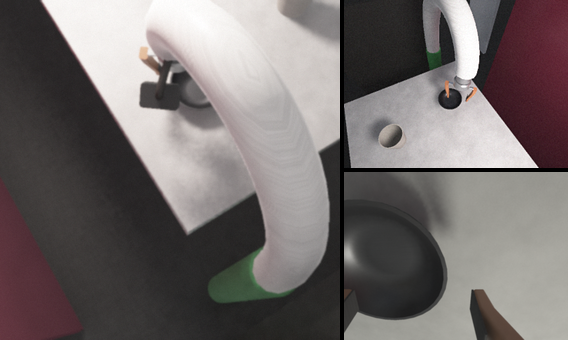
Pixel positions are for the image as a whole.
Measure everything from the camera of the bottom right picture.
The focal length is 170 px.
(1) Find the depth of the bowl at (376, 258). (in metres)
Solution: 0.152 metres.
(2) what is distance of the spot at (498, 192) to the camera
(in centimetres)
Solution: 12.5 centimetres.
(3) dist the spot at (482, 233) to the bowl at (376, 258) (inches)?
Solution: 3.9 inches.
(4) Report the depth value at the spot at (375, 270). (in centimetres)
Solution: 15.9 centimetres.
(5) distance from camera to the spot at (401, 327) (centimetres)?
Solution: 21.0 centimetres.
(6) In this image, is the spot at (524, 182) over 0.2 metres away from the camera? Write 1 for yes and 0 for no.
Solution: 0
